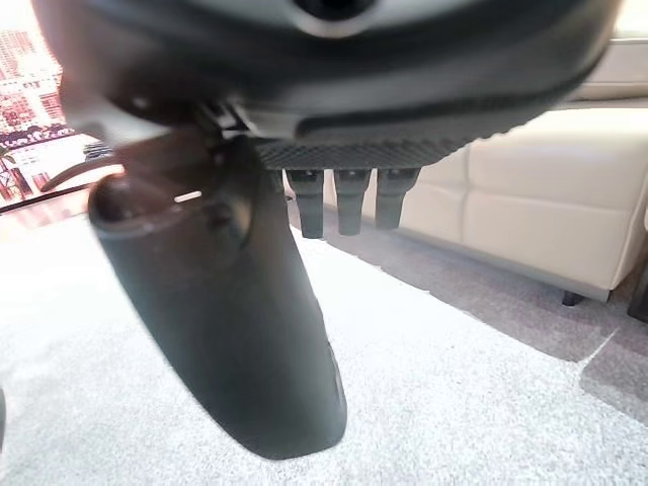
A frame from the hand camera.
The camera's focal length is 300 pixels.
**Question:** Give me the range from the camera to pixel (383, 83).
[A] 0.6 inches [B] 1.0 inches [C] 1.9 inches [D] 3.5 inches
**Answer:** C

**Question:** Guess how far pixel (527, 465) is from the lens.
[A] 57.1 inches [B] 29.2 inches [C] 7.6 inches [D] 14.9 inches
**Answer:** D

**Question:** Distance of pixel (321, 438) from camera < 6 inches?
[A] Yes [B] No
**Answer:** A

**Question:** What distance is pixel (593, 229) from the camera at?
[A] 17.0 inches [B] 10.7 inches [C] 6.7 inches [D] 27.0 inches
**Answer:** A

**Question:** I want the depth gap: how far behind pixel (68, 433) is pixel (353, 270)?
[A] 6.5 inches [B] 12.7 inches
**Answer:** B

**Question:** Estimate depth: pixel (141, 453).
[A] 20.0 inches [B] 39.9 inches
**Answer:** A

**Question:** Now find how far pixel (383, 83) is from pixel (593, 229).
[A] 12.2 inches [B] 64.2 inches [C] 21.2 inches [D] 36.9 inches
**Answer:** C

